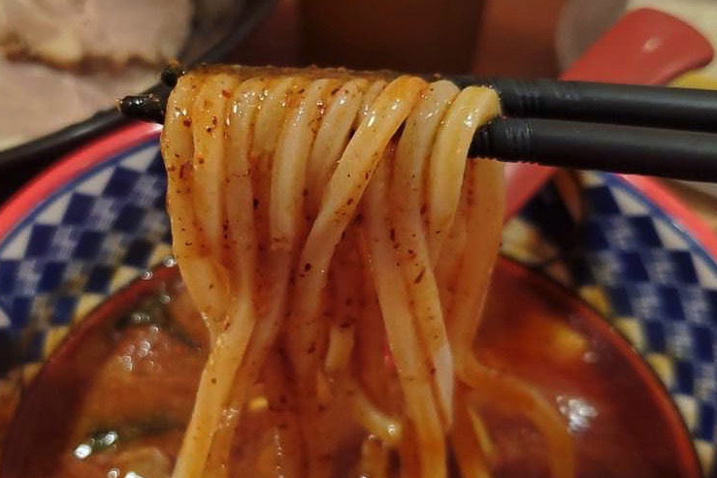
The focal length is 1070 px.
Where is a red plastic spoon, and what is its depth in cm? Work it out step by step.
Position in the image: (621, 64)
Edge pixels: (507, 185), (678, 18)
Apparent size = √((678 - 507)² + (185 - 18)²) = 239 px
Physical size ≈ 5.4 cm
Distance = focal length × physical size / apparent size = 1070 × 5.4 / 239 = 24.2 cm
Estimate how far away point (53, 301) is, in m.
0.25
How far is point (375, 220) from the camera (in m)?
0.19
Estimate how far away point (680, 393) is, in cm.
23.5
